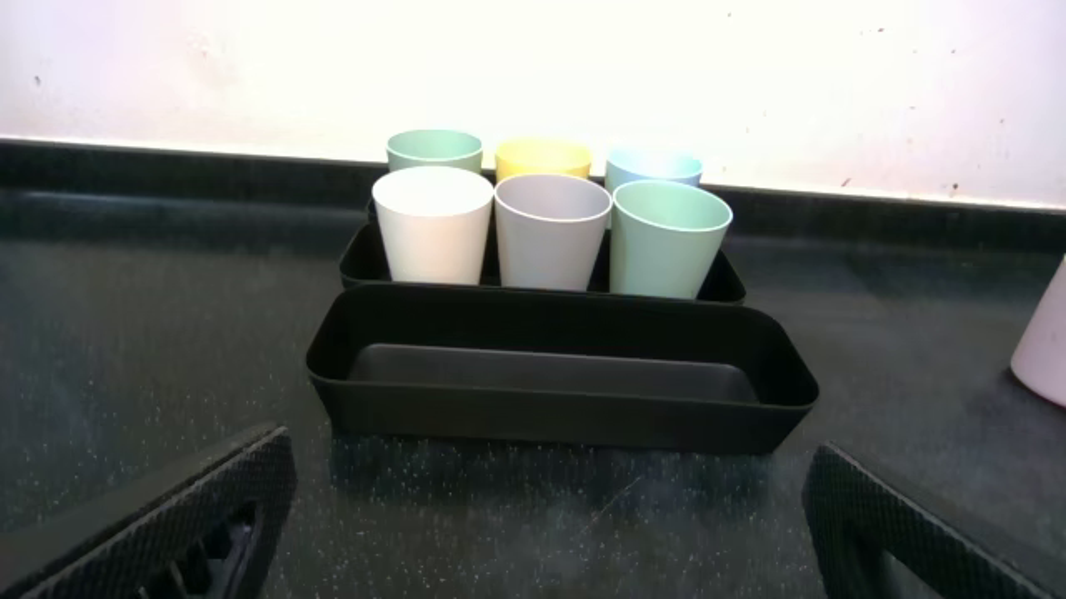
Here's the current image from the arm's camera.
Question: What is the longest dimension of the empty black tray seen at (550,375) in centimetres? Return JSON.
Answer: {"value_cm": 26.2}

